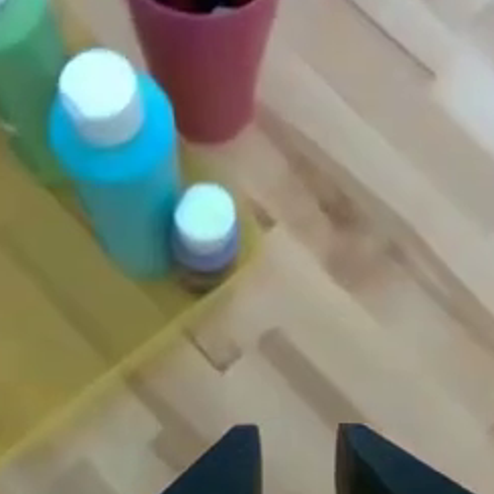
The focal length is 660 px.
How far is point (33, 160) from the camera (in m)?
0.364
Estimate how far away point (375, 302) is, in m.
0.394
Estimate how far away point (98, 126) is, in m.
0.237
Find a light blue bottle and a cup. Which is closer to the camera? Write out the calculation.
Light blue bottle: pixel (112, 114), depth ≈ 23.3 cm
Cup: pixel (205, 47), depth ≈ 30.4 cm
Depths: 23.3 < 30.4
Closer to the camera: light blue bottle
